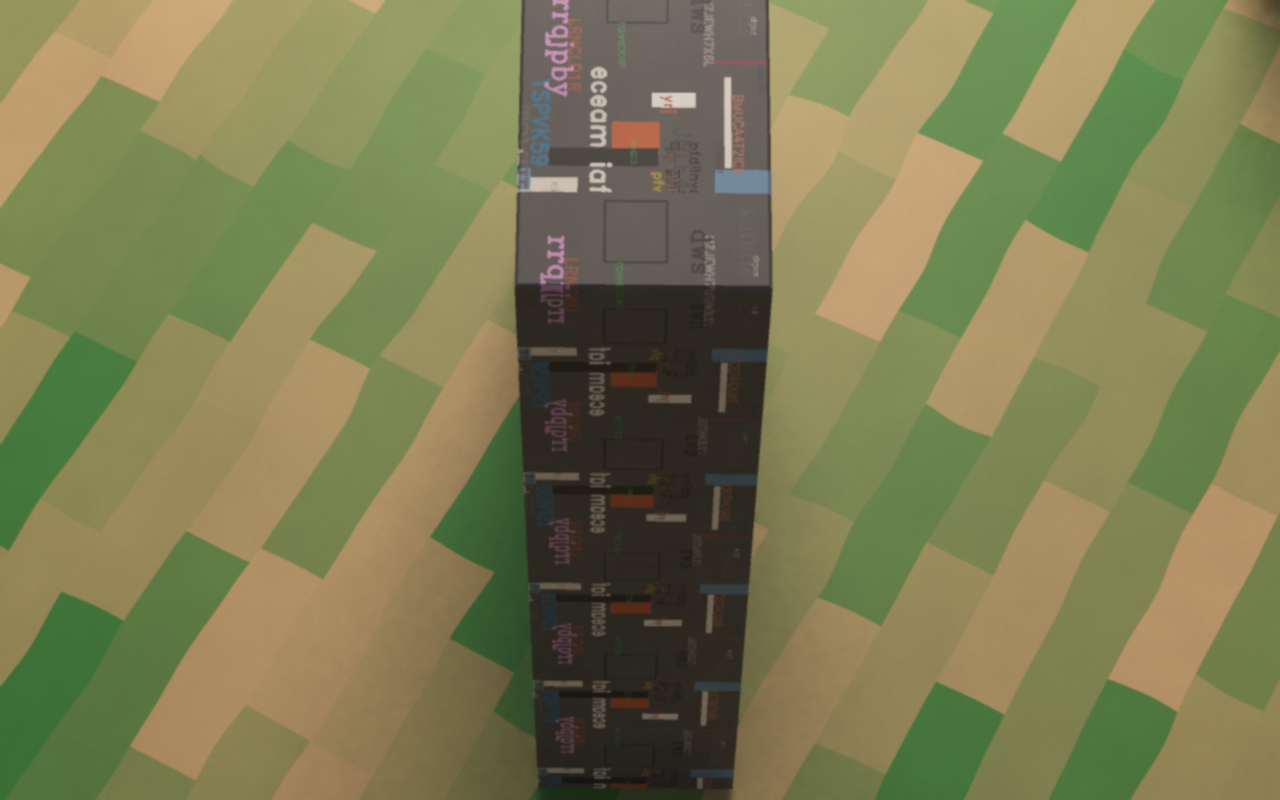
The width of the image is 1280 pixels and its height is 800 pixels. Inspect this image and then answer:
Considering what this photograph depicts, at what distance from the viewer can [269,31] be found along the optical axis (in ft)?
3.78

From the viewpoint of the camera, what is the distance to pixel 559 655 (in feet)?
3.12

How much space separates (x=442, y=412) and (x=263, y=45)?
14.4 cm

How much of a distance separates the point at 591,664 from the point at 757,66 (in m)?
0.21

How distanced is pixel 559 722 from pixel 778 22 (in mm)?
274

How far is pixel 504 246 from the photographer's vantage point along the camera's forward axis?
3.662 ft

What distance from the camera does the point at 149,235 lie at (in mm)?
1117

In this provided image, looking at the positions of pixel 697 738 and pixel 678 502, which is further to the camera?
pixel 697 738

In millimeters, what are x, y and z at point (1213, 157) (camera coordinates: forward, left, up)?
(1133, -179, 76)

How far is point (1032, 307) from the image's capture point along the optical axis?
110.8 centimetres

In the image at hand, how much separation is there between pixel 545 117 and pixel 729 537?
13.8cm

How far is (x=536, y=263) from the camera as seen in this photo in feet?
2.56

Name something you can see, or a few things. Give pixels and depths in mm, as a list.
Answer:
- box (641, 377): 813 mm

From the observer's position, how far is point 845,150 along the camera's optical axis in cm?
113.3

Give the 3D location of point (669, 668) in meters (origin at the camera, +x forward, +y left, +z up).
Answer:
(0.957, -0.008, -0.071)

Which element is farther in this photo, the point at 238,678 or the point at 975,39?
the point at 975,39

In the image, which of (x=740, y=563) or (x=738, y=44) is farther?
(x=740, y=563)

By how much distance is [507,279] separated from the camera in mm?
1111
